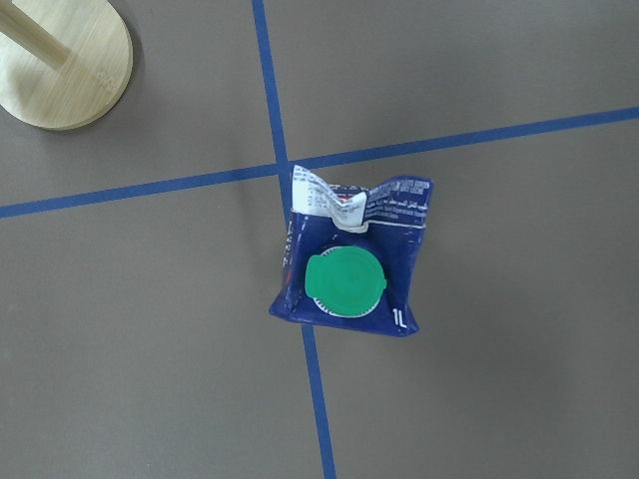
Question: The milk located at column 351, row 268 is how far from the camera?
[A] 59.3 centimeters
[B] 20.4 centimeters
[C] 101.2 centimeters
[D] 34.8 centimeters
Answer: B

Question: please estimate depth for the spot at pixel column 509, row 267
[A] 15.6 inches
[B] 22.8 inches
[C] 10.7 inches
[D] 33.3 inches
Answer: A

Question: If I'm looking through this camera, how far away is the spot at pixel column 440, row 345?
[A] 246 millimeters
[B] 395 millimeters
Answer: B

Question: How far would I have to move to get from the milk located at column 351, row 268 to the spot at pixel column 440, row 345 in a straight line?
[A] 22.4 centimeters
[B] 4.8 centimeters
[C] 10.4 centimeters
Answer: A

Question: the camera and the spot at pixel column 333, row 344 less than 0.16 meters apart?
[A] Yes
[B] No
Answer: B

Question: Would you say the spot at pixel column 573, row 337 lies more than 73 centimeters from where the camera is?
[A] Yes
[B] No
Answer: B

